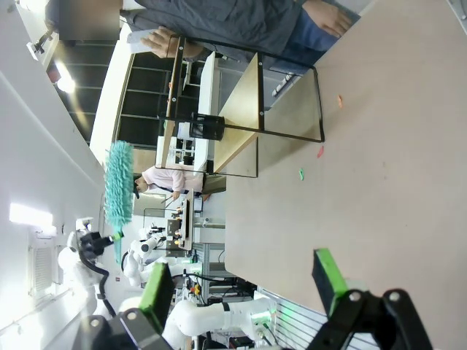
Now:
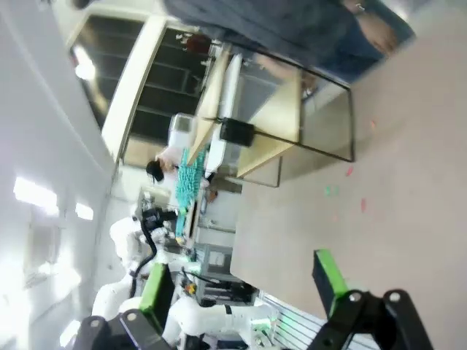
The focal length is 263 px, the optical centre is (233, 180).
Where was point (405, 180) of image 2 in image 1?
[377, 154]
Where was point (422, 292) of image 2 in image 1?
[408, 274]
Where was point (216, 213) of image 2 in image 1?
[211, 211]
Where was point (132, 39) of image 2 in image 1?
[109, 46]
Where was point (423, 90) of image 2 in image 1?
[386, 55]
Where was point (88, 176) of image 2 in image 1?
[81, 190]
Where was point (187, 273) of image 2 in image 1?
[190, 275]
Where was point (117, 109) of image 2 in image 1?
[102, 118]
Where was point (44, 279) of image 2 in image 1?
[52, 300]
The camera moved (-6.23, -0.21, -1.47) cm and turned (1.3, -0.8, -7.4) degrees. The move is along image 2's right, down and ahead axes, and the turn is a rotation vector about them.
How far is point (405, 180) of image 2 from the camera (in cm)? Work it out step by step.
Same point in image 1: (377, 154)
Lens distortion: too large to triangulate
Depth by eye ≈ 42.3 cm
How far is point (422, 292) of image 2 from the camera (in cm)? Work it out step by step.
Same point in image 1: (408, 274)
Lens distortion: too large to triangulate
Depth by eye ≈ 32.9 cm
